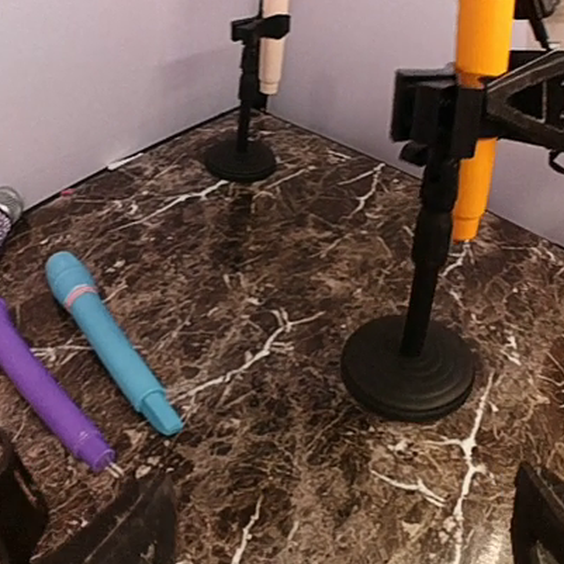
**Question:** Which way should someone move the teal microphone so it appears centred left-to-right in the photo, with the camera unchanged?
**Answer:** right

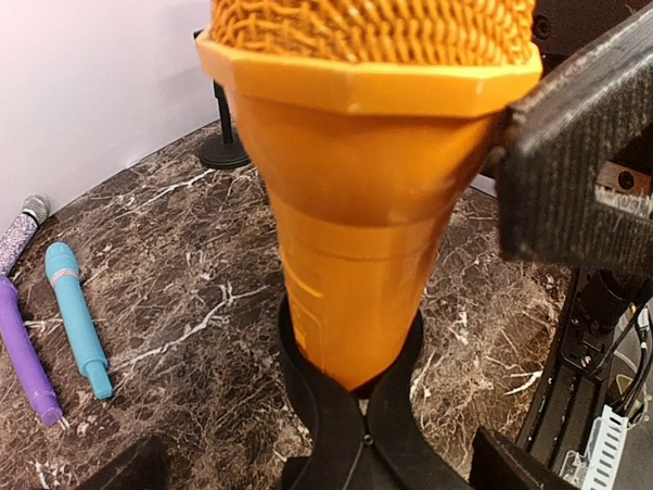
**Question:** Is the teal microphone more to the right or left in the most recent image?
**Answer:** left

